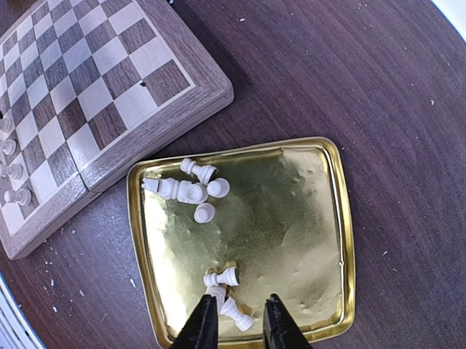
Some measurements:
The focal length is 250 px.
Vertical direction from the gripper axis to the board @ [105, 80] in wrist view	Up
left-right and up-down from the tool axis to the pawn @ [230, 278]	0.7 cm left, then 6.1 cm down
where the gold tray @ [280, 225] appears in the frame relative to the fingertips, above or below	Above
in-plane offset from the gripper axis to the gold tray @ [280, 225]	3.4 cm right, then 3.1 cm down
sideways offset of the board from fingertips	11.5 cm left
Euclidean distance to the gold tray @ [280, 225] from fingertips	11.1 cm
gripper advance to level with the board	13.6 cm
